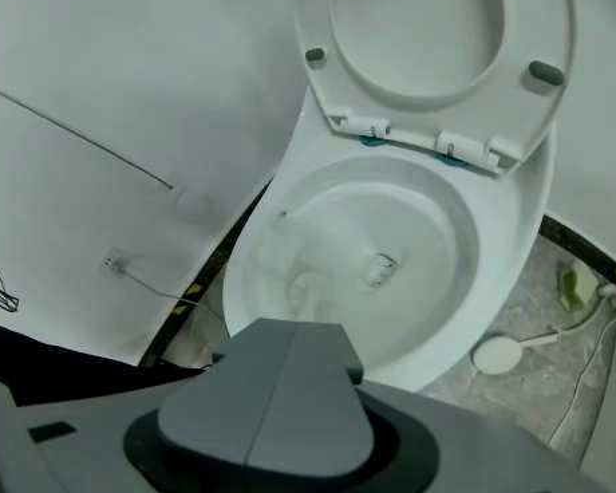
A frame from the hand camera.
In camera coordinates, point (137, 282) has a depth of 23.4in.
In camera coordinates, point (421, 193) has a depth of 13.3in.
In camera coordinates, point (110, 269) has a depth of 19.9in.
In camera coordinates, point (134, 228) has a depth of 21.6in.
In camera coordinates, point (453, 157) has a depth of 10.4in.
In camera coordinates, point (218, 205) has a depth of 31.0in.
